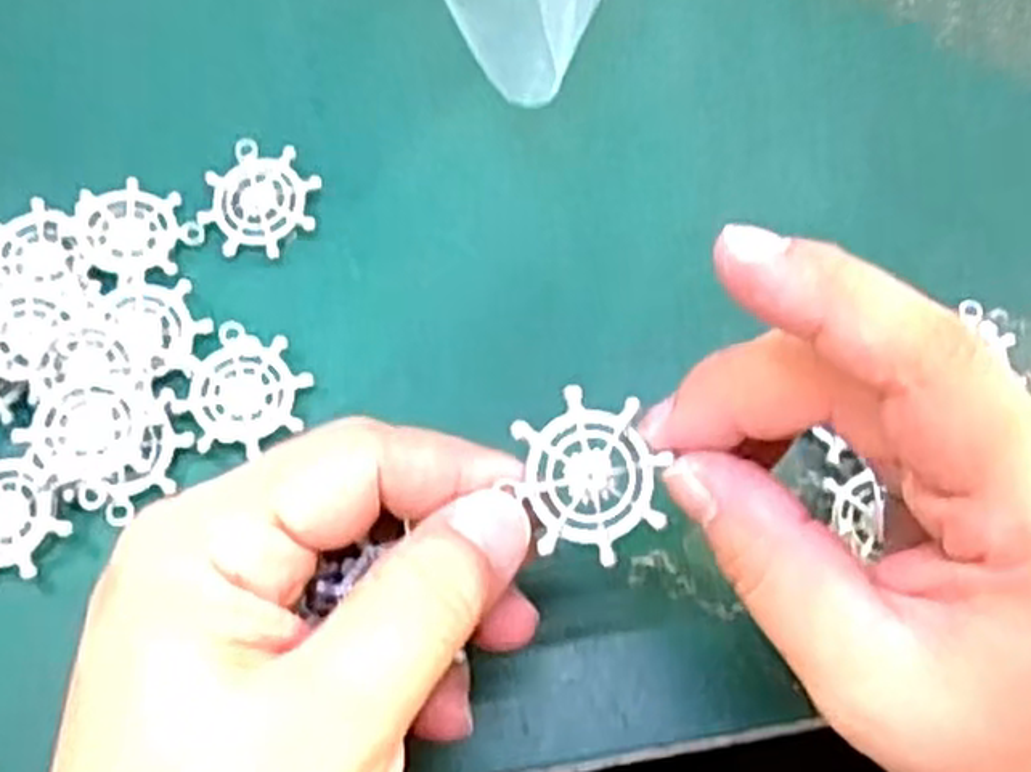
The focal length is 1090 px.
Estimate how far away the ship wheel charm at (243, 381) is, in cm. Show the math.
Edges: (189, 383), (313, 383)
True size: about 3.2 cm
Size in the image = 313 - 189 = 124 px
Depth = focal length * true size / size in the image = 1090 * 3.2 / 124 = 28.1 cm
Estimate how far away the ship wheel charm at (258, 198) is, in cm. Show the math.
Edges: (196, 218), (315, 218)
True size: about 3.3 cm
Size in the image = 315 - 196 = 119 px
Depth = focal length * true size / size in the image = 1090 * 3.3 / 119 = 30.2 cm
